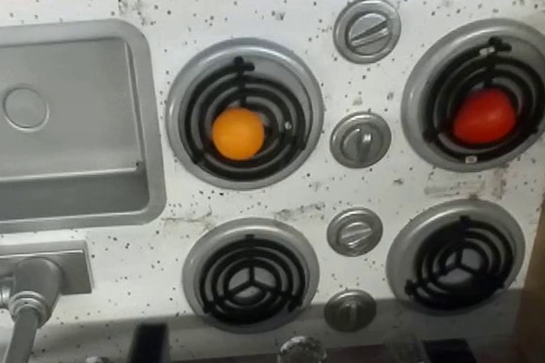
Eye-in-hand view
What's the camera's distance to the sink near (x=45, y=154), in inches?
Roughly 26.5 in
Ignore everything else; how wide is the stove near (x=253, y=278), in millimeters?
Roughly 131 mm
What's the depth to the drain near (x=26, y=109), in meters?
Roughly 0.647 m
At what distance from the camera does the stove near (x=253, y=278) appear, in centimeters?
Roughly 66.3 cm
